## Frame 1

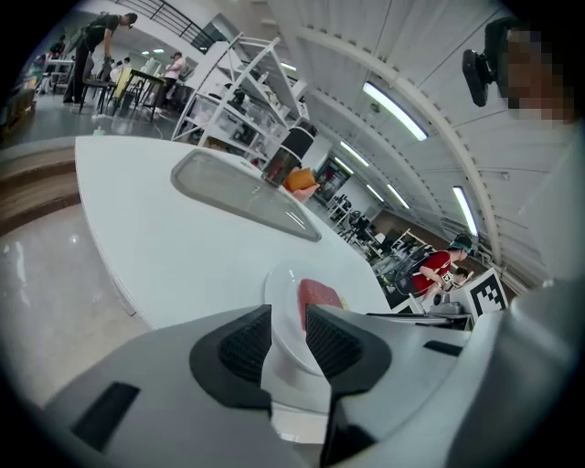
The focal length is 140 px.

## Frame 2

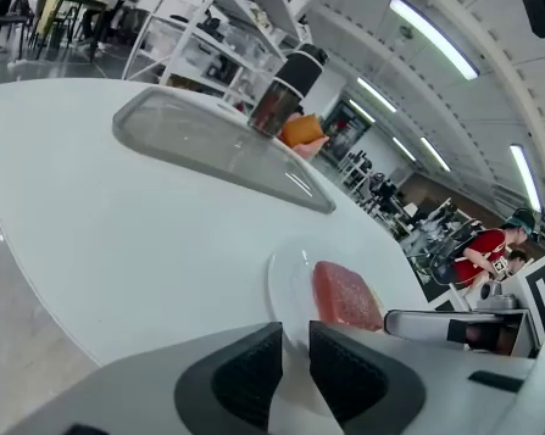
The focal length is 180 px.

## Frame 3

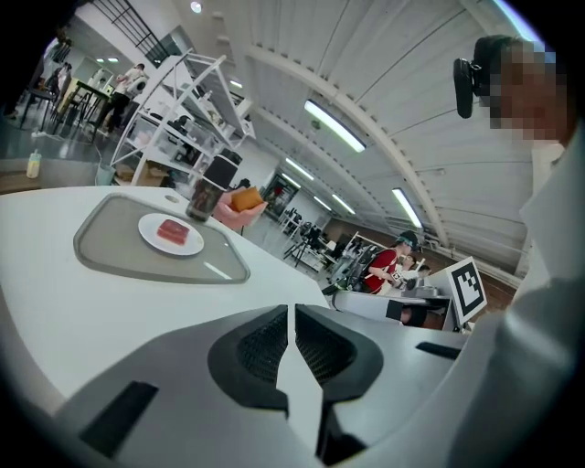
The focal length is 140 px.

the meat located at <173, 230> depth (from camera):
24.5 cm
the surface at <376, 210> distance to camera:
386.5 cm
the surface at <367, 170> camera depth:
286.3 cm
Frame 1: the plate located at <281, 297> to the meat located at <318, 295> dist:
4.2 cm
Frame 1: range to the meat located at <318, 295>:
14.9 cm
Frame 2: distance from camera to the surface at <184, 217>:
13.9 cm
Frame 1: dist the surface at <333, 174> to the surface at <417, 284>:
446.3 cm
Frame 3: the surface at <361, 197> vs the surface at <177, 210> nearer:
The surface at <177, 210>
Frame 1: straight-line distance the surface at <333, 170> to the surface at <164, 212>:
523.7 cm
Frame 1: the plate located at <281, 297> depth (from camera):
15.0 cm
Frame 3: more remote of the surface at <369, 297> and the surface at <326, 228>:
The surface at <326, 228>
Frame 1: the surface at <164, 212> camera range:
12.4 cm
